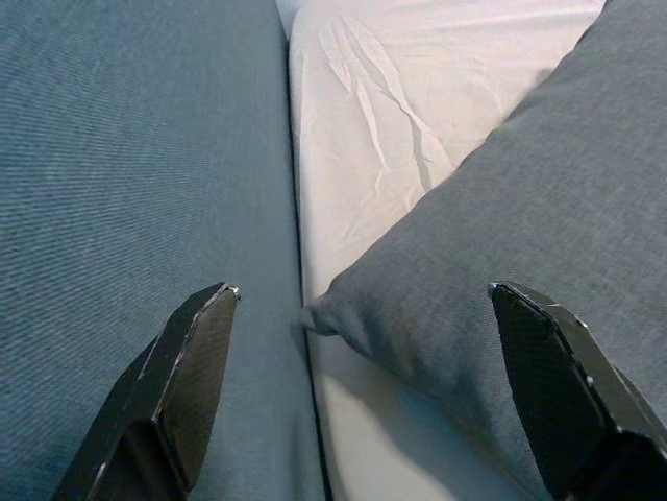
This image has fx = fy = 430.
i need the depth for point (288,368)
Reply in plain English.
The scene depth at point (288,368) is 30.1 cm.

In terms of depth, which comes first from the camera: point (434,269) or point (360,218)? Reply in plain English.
Measured from the camera, the closer of point (434,269) and point (360,218) is point (434,269).

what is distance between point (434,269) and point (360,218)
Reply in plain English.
The straight-line distance between point (434,269) and point (360,218) is 18.8 cm.

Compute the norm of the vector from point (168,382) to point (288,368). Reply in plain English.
From point (168,382) to point (288,368) it is 23.7 cm.

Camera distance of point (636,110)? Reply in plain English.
Seen from the camera, point (636,110) lies at a depth of 24.3 cm.

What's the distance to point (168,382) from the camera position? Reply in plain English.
Point (168,382) has a depth from the camera of 7.2 cm.

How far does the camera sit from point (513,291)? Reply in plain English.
The distance between the lens and point (513,291) is 10.4 cm.

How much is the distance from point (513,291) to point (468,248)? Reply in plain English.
Measured in 3D, the distance from point (513,291) to point (468,248) is 12.0 cm.

